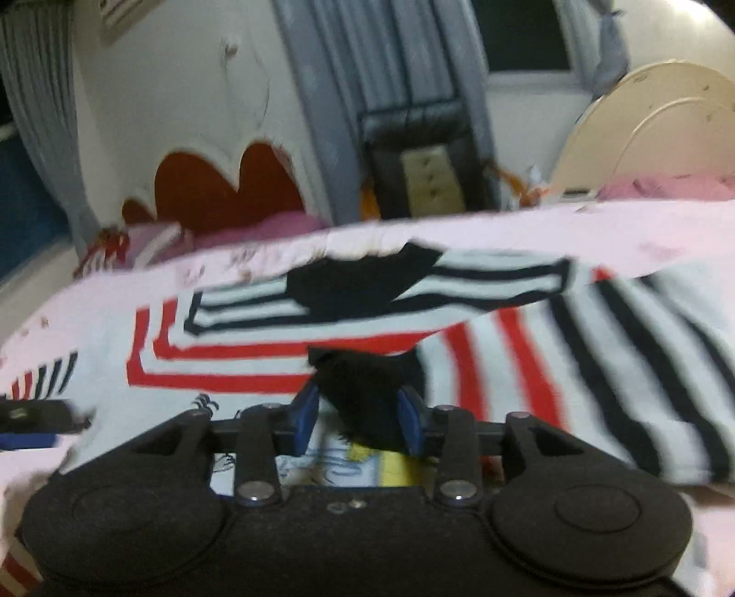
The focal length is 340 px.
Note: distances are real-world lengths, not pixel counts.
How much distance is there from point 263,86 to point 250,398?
5.430 ft

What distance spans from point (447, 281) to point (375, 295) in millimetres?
62

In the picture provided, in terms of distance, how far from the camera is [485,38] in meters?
1.074

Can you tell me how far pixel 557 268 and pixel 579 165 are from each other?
1448mm

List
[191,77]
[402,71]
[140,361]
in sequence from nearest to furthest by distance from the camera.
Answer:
1. [140,361]
2. [402,71]
3. [191,77]

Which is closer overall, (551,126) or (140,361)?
(140,361)

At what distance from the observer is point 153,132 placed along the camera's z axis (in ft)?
4.980

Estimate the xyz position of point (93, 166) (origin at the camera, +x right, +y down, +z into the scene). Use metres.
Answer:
(-1.753, -0.986, 1.565)

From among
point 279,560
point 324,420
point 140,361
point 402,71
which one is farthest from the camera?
point 402,71

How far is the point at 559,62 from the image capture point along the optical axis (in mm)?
1054

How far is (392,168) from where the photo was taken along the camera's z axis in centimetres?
119.9

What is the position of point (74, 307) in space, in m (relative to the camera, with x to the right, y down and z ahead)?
(-0.576, -0.019, 0.509)

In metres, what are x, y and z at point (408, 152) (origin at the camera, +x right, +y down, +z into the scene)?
(0.182, -0.620, 1.178)

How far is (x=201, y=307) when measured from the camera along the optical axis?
361 millimetres

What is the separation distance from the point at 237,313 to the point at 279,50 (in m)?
1.553

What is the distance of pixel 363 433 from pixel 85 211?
228.4cm

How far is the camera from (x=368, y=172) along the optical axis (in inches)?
50.16

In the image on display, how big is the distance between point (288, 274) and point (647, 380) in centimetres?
34.1

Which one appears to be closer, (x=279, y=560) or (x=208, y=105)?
(x=279, y=560)

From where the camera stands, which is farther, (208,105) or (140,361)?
(208,105)

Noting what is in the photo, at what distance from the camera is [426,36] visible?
101.8 cm

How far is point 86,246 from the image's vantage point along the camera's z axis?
5.118 feet

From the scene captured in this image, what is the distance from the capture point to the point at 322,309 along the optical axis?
0.986 feet
